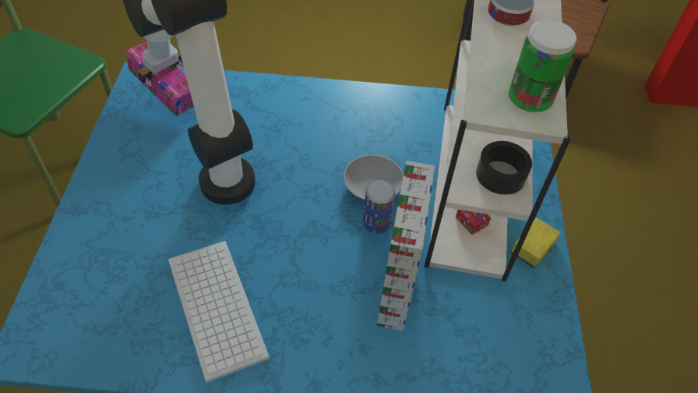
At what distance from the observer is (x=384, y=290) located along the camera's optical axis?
3.972ft

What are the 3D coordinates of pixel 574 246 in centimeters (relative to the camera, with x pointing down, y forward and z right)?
(18.9, 241.6, 86.1)

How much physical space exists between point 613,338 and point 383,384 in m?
1.262

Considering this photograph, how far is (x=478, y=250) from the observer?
1437 millimetres

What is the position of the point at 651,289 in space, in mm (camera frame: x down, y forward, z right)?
(340, 2310, 1105)

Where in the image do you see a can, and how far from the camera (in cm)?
(510, 11), 121.5 cm

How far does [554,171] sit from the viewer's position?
111.3 centimetres

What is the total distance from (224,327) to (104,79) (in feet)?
4.559

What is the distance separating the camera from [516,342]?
1.317m

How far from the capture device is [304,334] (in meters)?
1.309

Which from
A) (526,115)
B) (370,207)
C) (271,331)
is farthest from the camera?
(370,207)

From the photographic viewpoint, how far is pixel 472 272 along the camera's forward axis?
1.413 metres

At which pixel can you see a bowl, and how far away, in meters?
(371, 172), 1.584 meters

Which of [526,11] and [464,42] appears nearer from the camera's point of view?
[526,11]

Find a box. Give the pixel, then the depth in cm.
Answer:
[163,82], 159.5 cm

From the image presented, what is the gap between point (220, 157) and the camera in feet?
4.550

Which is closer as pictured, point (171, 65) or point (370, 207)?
point (370, 207)

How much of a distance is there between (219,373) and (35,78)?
148.4 centimetres

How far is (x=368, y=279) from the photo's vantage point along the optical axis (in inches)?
54.98

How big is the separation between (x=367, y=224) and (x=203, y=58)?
0.519 meters
